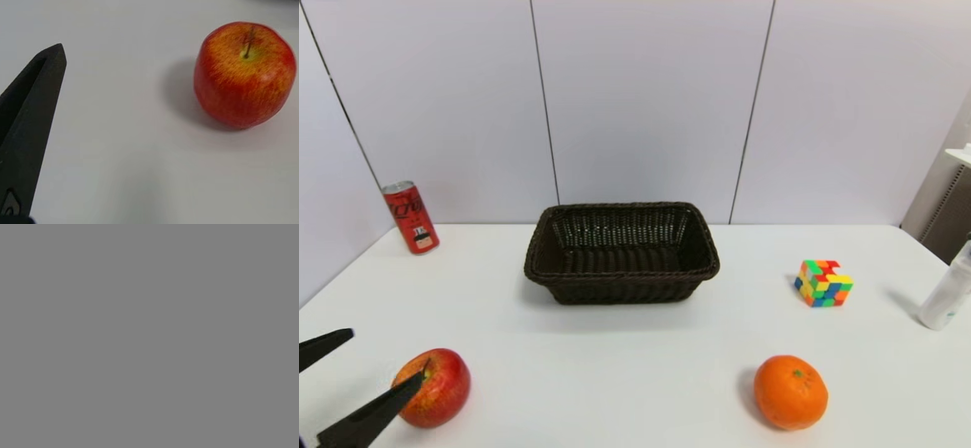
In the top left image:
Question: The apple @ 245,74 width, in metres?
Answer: 0.071

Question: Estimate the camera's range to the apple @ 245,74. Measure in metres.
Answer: 0.231

